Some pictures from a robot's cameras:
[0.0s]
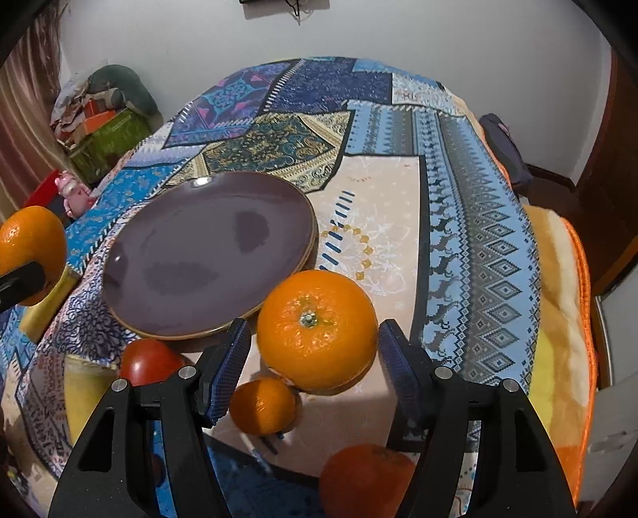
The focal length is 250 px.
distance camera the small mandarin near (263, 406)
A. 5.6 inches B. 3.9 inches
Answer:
B
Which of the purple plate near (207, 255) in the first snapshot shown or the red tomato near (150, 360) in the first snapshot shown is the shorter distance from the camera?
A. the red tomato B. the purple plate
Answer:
A
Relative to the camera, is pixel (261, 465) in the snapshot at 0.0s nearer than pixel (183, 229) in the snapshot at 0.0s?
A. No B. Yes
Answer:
B
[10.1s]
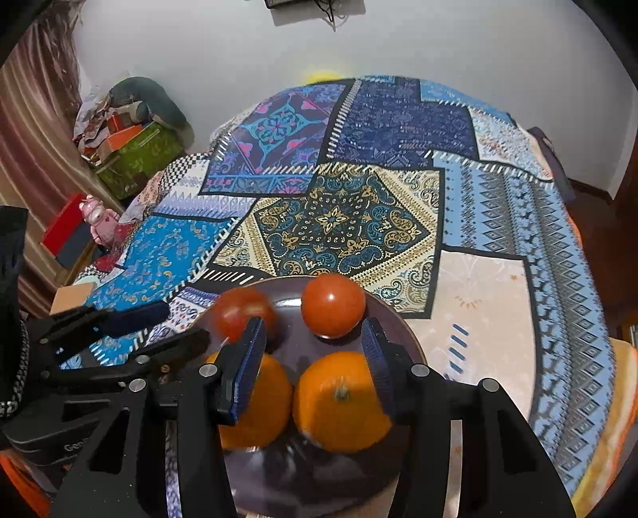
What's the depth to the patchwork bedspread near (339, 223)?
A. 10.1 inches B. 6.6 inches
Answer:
A
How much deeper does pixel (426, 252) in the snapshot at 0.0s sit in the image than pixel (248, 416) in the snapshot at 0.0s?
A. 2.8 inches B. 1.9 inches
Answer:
B
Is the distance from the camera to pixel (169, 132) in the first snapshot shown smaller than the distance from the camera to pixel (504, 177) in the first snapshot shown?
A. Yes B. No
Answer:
B
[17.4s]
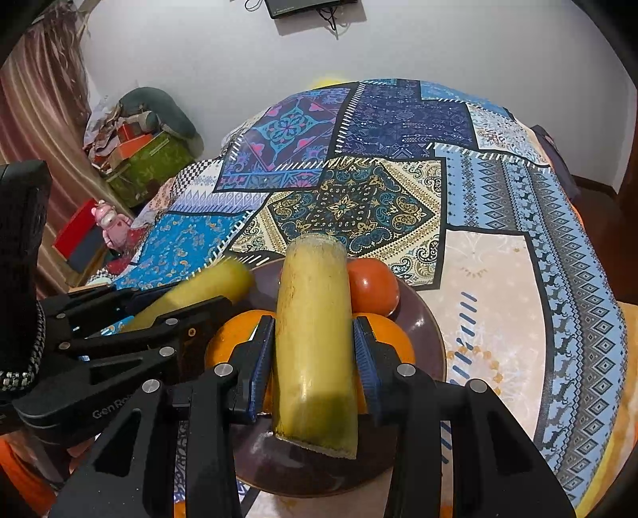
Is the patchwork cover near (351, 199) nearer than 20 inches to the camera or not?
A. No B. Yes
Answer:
B
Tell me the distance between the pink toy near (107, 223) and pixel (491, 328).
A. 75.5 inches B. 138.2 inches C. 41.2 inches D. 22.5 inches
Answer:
C
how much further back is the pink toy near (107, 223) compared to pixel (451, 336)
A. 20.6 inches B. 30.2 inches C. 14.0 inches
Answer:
A
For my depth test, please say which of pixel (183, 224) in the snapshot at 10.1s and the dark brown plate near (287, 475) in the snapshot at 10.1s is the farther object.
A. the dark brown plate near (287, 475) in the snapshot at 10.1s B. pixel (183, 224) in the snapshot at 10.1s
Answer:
B
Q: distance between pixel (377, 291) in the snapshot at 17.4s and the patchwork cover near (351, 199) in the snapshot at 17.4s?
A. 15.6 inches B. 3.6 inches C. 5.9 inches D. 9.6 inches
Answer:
C
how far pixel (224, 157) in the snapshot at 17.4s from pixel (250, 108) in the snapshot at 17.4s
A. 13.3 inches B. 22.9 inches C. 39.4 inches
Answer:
C
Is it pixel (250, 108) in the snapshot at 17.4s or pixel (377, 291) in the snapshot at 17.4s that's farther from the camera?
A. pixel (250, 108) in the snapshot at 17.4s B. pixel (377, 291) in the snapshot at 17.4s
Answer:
A
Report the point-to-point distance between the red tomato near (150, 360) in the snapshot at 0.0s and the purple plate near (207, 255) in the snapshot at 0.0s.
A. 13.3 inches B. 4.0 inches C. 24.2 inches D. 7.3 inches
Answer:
B
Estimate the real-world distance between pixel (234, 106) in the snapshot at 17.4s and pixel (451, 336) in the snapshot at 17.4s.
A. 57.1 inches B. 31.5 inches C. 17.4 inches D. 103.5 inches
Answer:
A
